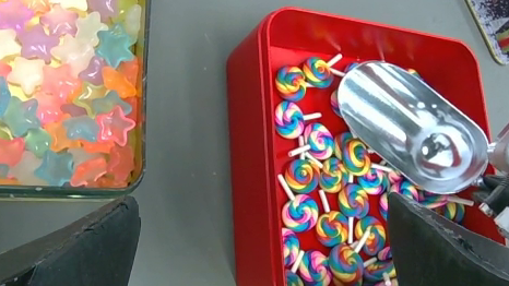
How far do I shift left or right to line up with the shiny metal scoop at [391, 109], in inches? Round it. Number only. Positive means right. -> +4
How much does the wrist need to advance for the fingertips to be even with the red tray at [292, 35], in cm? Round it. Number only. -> 17
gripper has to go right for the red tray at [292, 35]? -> Yep
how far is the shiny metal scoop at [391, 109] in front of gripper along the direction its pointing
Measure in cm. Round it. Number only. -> 14
